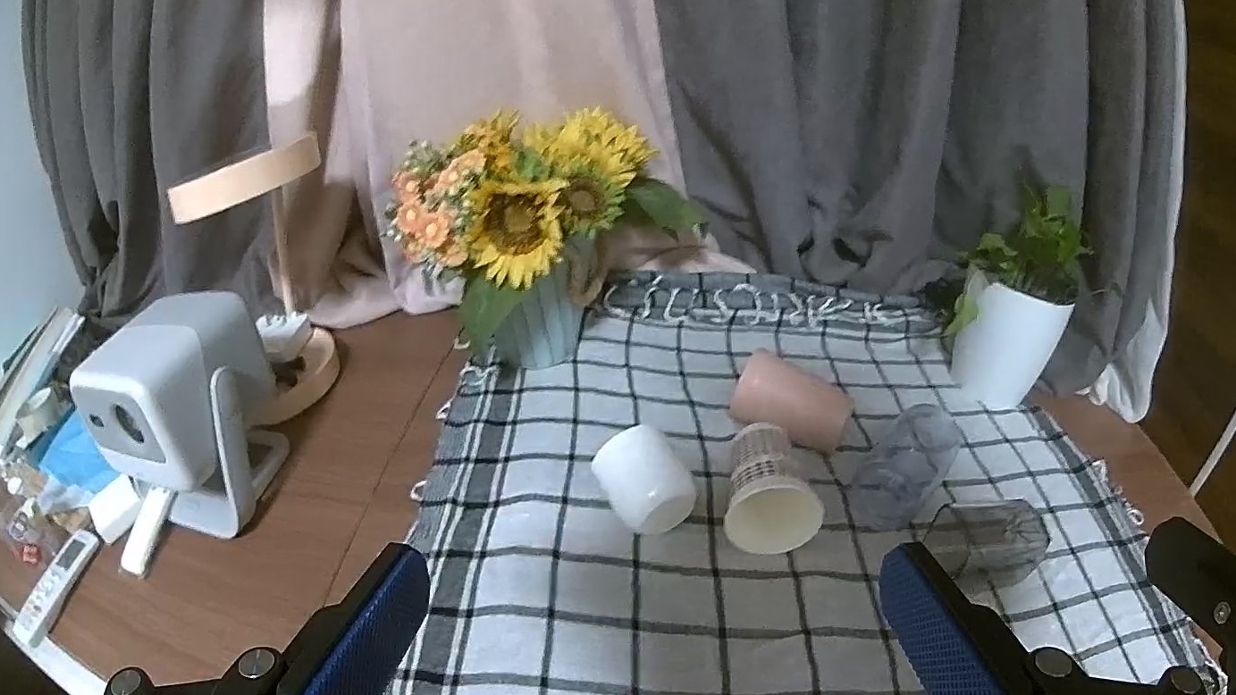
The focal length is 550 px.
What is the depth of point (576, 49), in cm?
50.9
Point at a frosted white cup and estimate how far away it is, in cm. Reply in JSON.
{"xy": [648, 488], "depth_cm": 38.8}
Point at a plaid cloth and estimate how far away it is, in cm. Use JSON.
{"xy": [598, 693], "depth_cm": 30.5}
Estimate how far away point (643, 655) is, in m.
0.33
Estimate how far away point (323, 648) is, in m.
0.07
